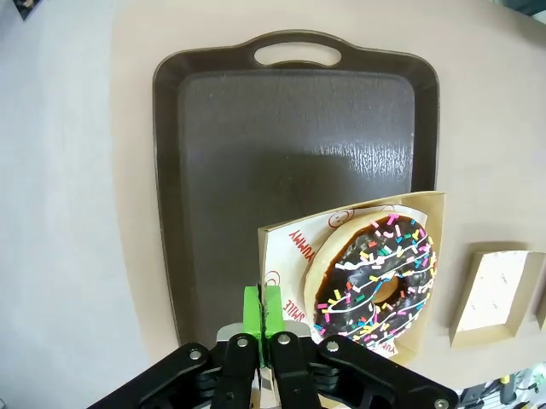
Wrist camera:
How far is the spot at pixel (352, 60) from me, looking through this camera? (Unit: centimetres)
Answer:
Its depth is about 27.5 centimeters.
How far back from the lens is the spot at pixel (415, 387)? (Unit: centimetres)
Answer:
Close to 7.4 centimeters.
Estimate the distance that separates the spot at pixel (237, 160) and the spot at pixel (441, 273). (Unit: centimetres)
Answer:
28.2 centimeters
